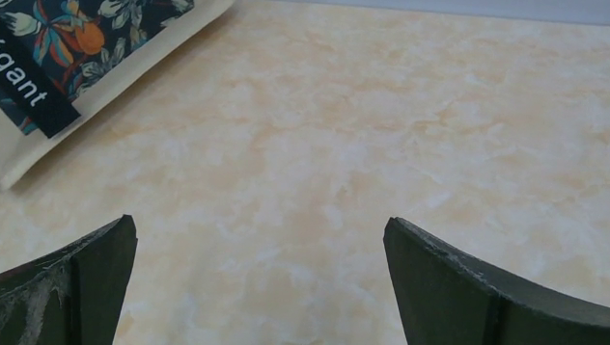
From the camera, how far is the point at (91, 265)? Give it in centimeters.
10.6 centimeters

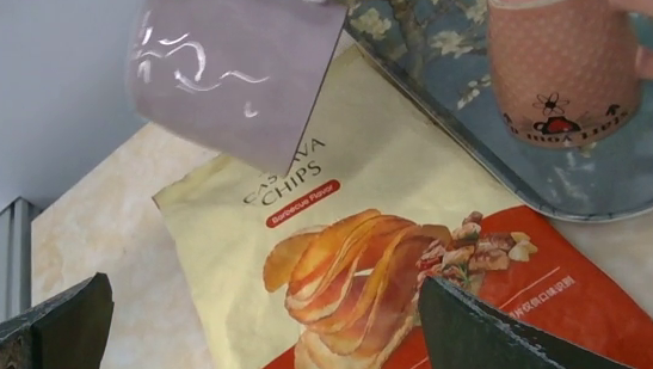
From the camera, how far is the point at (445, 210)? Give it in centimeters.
27.9 centimeters

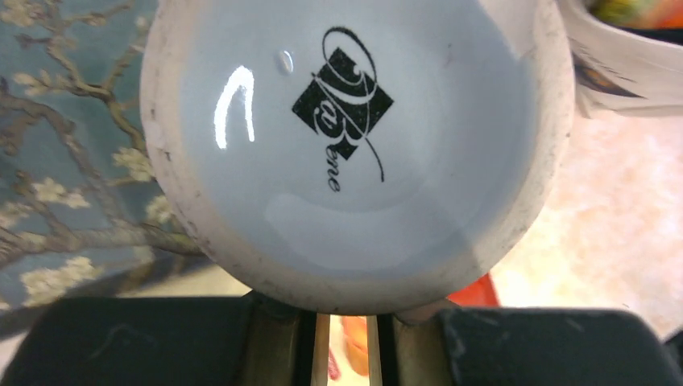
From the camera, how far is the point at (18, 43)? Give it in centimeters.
19.4 centimeters

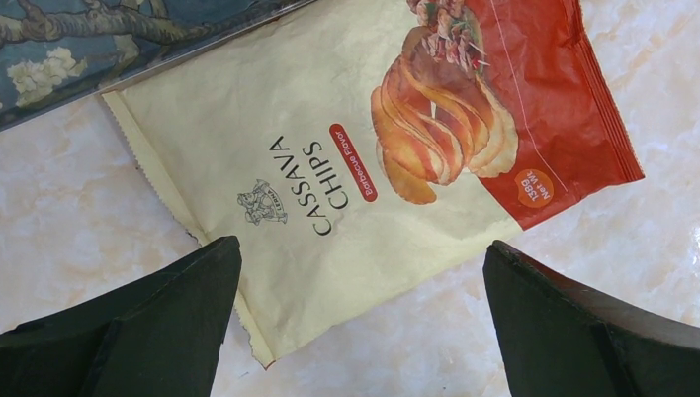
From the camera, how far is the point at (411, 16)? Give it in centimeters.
25.0 centimeters

